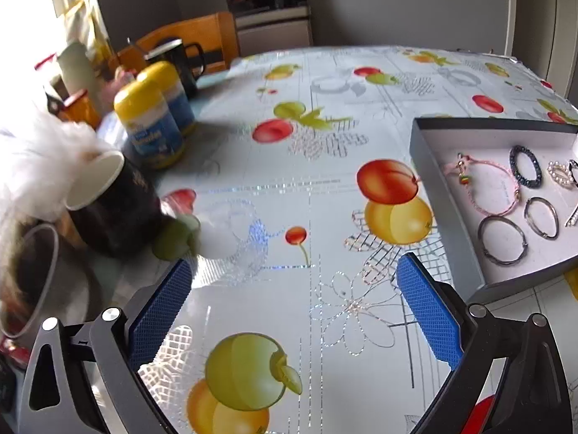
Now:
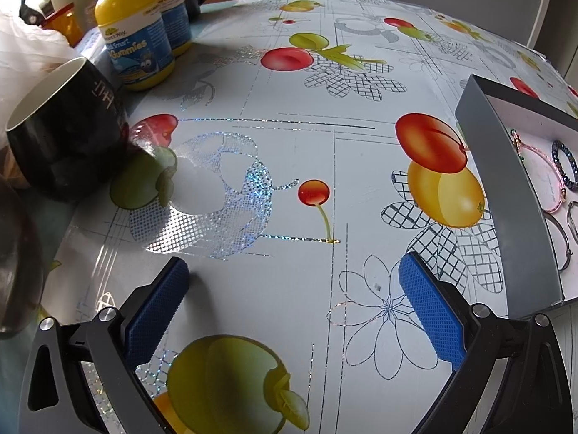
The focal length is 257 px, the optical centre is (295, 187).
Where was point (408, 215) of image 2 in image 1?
[365, 241]
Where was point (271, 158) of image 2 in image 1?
[265, 215]
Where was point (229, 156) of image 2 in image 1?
[236, 217]
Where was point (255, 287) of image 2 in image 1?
[261, 300]
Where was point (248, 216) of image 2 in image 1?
[253, 256]
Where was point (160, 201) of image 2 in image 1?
[192, 252]
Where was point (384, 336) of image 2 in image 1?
[349, 324]
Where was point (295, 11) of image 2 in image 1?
[277, 79]
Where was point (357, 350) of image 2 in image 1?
[331, 335]
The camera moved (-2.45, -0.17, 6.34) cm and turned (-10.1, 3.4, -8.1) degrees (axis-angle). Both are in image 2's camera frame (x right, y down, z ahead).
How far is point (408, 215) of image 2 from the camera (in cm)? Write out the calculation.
In image 1: (365, 241)
Lens distortion: too large to triangulate
Depth ≈ 13.0 cm
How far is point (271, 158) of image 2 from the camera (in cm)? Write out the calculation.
In image 1: (265, 215)
Lens distortion: small
Corrected for the turn = (265, 215) rotated by (10.1, -3.4, 8.1) degrees = (249, 164)
Shift in x = 249 - 271 = -22 px
Pixels from centre = 249 - 295 = -46 px
Depth = (focal length * move right - pixels from centre * move ahead) / shift = (257 * (-2.45) - (-46) * 6.34) / (-22) = (-629.65 - (-291.64)) / (-22) = -338.01 / (-22) = 15.4 cm
